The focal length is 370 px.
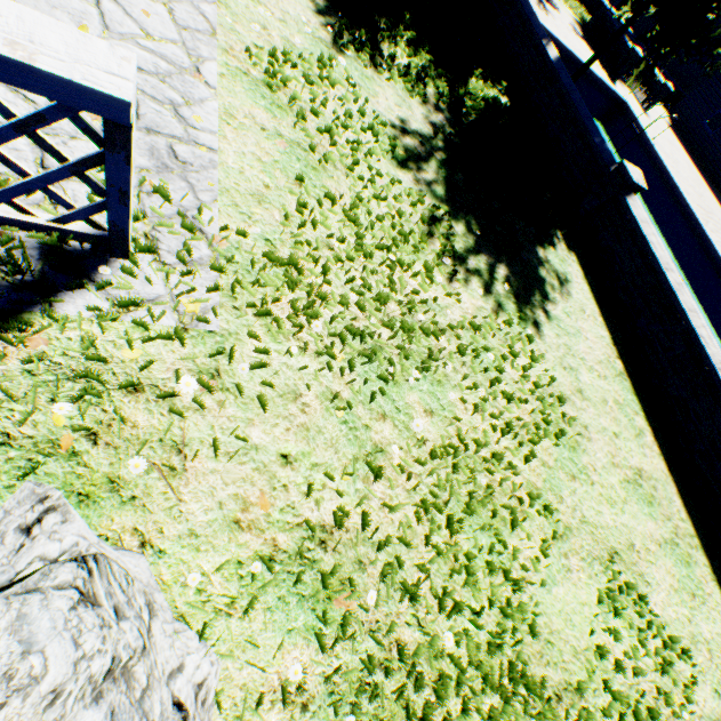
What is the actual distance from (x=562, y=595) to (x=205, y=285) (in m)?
3.53

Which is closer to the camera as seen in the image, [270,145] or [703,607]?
[270,145]

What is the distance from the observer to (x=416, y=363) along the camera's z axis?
10.0ft

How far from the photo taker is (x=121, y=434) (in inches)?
71.4

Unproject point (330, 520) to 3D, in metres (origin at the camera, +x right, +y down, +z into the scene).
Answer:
(-0.18, 0.95, 2.18)

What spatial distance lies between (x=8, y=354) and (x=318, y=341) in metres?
1.63

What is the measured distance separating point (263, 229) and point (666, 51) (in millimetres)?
9013

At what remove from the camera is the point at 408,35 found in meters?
5.67

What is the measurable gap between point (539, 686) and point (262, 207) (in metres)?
3.87

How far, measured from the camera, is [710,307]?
12.4m

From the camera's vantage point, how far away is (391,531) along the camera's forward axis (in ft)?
7.70

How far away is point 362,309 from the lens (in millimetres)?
2930

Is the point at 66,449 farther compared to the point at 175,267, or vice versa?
the point at 175,267

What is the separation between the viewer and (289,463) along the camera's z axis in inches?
86.0

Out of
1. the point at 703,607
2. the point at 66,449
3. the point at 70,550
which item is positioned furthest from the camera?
the point at 703,607

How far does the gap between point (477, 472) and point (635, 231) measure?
5031 mm

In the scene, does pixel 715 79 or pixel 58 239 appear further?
pixel 715 79

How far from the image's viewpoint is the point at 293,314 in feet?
8.28

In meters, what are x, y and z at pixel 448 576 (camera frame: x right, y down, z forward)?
(0.55, 1.35, 2.29)

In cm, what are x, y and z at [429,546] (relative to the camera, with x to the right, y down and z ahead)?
(45, 122, 240)

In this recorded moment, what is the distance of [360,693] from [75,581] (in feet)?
4.86

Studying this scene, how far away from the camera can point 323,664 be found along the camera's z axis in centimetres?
185

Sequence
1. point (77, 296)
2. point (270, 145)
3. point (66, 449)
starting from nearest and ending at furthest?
point (66, 449) → point (77, 296) → point (270, 145)
